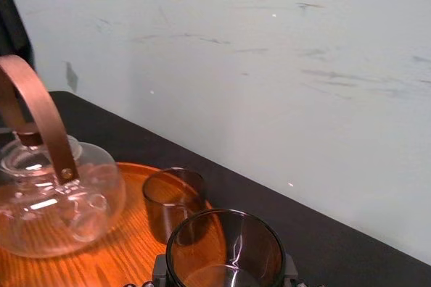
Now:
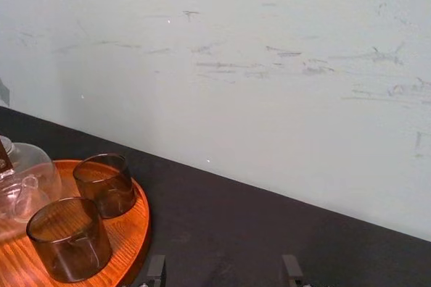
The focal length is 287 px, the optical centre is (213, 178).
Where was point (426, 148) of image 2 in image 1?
out of view
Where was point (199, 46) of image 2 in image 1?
[311, 49]
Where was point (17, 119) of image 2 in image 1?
[82, 107]
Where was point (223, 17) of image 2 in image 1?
[354, 14]
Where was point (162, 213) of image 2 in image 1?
hidden
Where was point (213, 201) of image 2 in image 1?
[299, 239]
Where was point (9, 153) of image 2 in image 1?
[76, 158]
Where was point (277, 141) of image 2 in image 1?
[395, 179]
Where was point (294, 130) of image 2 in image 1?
[427, 170]
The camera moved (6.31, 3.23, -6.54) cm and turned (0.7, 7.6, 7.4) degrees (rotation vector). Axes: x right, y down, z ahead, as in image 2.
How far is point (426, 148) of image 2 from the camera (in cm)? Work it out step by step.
In image 1: out of view, so can't triangulate
Estimated depth: about 29.9 cm
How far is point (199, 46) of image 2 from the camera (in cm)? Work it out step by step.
In image 1: (311, 49)
Lens distortion: small
Corrected for the turn = (311, 49) rotated by (-0.7, -7.6, -7.4) degrees = (253, 48)
Shift in x = 253 - 199 = 54 px
Pixels from centre = 253 - 213 = 40 px
Depth = (focal length * move right - pixels from centre * move ahead) / shift = (287 * 6.31 - 40 * (-6.54)) / 54 = (1810.97 - (-261.6)) / 54 = 2072.57 / 54 = 38.4 cm
